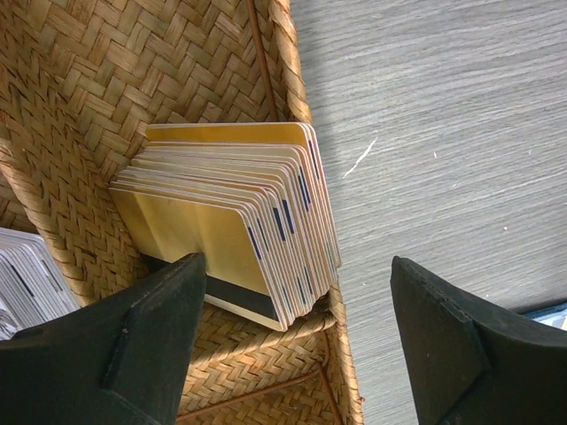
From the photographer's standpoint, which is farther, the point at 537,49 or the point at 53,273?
the point at 537,49

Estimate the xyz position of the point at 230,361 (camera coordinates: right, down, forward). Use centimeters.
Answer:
(-3.1, 8.9, 23.0)

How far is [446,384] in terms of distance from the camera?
0.295 feet

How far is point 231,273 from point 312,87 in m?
0.092

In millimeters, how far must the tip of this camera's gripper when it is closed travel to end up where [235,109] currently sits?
72

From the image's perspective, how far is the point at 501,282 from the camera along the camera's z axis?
0.830ft

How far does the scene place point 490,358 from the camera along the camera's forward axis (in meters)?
0.068

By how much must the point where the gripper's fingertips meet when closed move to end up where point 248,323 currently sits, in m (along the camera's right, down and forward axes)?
(-0.019, 0.027, 0.009)

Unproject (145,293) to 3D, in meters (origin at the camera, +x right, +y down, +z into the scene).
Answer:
(-0.035, 0.021, 0.101)

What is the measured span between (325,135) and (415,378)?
11.3 centimetres

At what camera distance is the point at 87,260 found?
0.435 ft

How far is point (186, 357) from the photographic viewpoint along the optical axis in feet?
0.409

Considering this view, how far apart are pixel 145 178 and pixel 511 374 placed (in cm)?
13.7

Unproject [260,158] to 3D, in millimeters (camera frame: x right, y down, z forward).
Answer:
(-8, -18, 130)

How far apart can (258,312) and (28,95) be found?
4.10 inches

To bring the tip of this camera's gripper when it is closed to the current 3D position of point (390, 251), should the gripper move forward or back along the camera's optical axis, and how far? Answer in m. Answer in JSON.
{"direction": "forward", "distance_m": 0.072}

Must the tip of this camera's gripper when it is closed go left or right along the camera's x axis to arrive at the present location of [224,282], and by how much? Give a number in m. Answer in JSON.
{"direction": "left", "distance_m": 0.026}

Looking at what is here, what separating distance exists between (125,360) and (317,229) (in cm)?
7.2

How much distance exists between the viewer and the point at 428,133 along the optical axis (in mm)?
192

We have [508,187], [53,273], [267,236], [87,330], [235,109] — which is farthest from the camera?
[508,187]

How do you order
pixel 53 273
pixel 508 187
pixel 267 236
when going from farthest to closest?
1. pixel 508 187
2. pixel 53 273
3. pixel 267 236

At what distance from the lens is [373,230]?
0.213 metres

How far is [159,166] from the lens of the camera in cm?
15.5

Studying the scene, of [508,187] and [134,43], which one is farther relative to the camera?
[508,187]

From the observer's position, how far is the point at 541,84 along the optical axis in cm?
19.2

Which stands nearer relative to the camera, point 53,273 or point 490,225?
point 53,273

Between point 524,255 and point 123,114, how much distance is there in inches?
9.92
